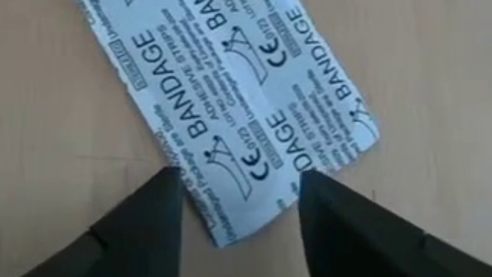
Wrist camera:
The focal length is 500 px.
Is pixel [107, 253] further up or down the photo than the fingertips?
down
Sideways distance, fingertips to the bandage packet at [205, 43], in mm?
left by 9
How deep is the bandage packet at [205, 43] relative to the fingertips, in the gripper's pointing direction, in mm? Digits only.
19
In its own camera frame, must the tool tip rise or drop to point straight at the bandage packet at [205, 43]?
up
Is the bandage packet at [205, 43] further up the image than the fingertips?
yes
